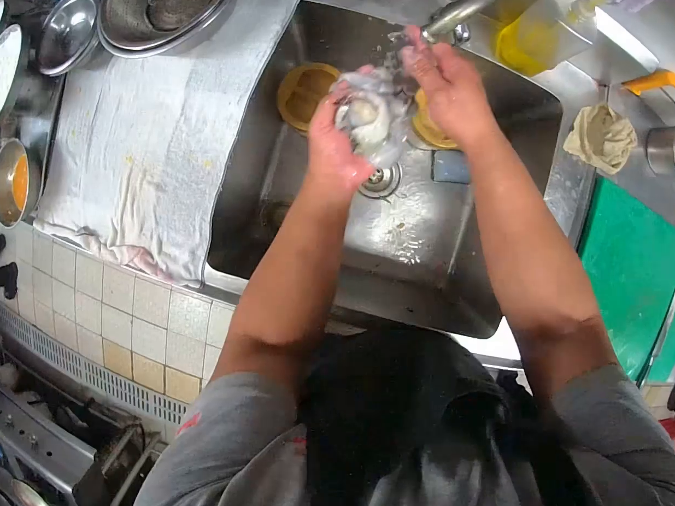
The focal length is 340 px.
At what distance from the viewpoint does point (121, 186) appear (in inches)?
18.63

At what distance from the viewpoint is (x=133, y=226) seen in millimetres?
485

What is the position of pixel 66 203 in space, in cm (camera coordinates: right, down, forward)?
(-49.0, -8.6, 45.4)

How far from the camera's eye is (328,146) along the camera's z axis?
37.5cm

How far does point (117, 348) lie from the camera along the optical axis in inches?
55.81

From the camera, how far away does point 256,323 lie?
337 millimetres

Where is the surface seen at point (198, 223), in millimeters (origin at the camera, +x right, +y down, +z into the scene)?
(-216, -46, 490)

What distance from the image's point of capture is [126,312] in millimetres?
1379

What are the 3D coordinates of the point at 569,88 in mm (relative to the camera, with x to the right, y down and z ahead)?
(410, -298, 444)

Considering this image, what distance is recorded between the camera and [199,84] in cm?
44.0

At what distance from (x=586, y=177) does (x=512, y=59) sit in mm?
252

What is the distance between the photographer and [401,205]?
0.787 m

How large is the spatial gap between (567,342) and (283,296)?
0.928ft

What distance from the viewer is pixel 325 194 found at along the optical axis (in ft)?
1.258
